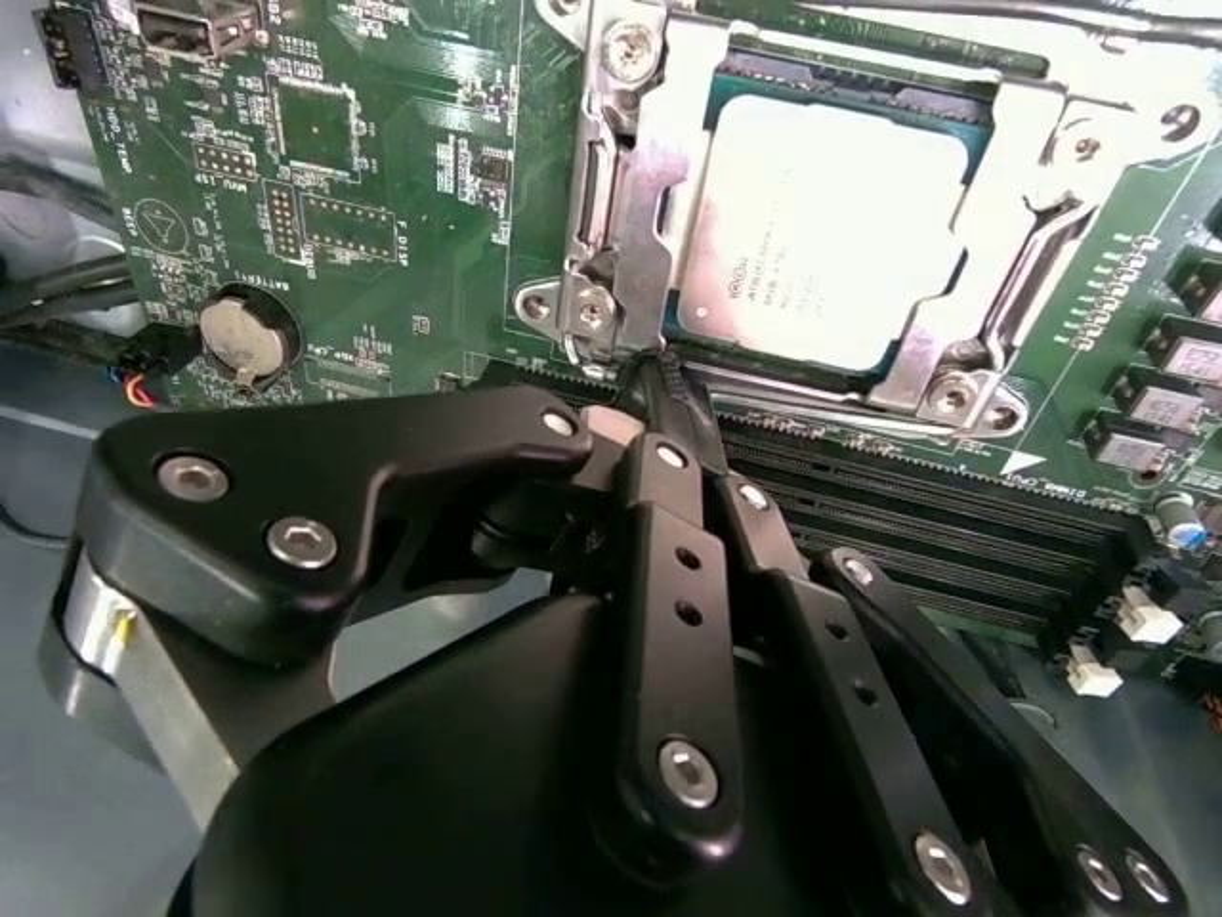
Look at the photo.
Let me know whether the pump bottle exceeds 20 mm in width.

not in frame

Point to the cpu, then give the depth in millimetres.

(831, 226), 125 mm

